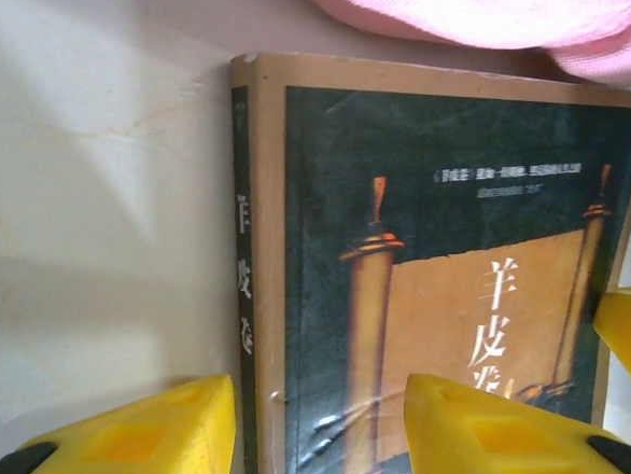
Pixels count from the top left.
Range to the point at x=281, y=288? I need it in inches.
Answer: 3.5 inches.
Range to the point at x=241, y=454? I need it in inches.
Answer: 4.4 inches.
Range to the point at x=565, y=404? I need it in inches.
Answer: 6.4 inches.
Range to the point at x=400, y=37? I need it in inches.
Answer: 4.1 inches.
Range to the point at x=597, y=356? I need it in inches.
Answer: 6.5 inches.
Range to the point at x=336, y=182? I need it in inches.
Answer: 3.6 inches.
